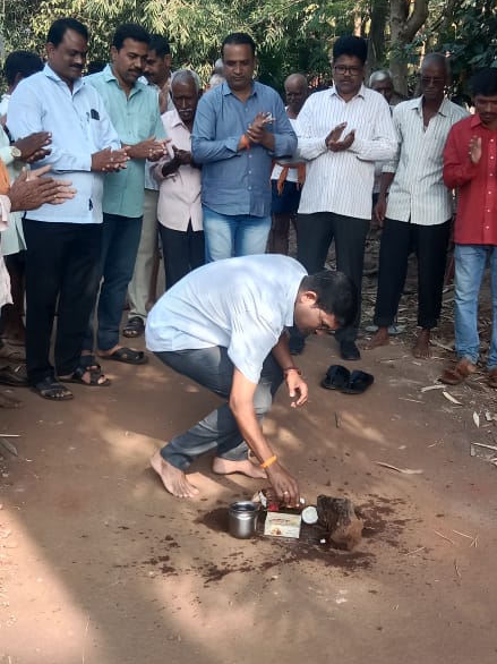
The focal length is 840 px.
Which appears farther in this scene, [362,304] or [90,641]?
[362,304]

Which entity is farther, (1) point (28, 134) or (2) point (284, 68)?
(2) point (284, 68)

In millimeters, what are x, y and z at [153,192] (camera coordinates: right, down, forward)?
(-726, -1067, 6405)

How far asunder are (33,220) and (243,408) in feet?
6.32

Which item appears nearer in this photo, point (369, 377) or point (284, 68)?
point (369, 377)

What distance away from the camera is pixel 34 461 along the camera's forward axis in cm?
442

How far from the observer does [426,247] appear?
6.18m

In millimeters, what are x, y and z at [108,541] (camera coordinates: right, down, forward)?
(-632, 938, 3789)

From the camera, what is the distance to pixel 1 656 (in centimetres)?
300

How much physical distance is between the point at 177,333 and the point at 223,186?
1663 millimetres

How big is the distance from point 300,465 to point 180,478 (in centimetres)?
76

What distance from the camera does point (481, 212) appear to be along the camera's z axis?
576 cm

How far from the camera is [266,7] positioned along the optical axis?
1355 centimetres

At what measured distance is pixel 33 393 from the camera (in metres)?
5.20

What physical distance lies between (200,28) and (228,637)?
47.7ft

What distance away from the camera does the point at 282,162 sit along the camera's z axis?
19.3ft

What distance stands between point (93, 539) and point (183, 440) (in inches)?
27.7

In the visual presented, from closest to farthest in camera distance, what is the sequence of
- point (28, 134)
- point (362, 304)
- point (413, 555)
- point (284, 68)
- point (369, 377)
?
1. point (413, 555)
2. point (28, 134)
3. point (369, 377)
4. point (362, 304)
5. point (284, 68)

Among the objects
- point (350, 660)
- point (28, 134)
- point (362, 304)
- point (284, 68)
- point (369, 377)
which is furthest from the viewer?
point (284, 68)

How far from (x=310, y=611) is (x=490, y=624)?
0.71 m

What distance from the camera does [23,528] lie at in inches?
150

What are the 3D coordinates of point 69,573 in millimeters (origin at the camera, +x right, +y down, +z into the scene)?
(-746, 1006, 3511)

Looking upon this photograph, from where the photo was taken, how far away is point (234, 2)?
16.1 meters
